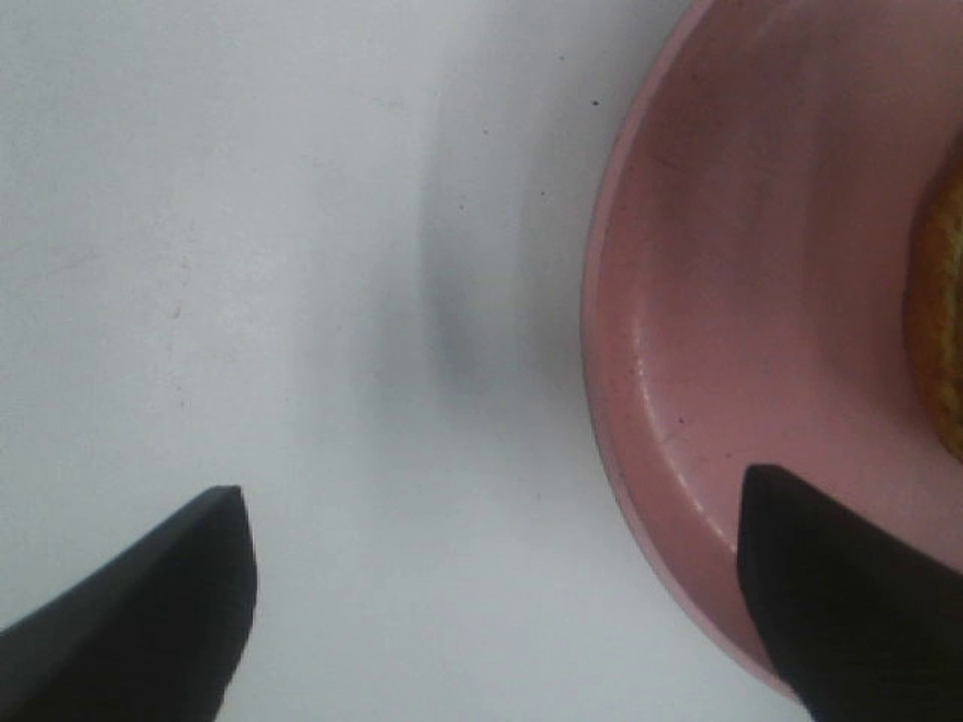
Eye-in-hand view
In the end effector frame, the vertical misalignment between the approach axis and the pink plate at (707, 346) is 0.007 m up.
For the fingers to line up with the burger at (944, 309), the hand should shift 0.099 m to the right.
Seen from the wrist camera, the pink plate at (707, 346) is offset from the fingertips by 0.053 m to the right.
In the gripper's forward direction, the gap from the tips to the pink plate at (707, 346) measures 0.080 m.
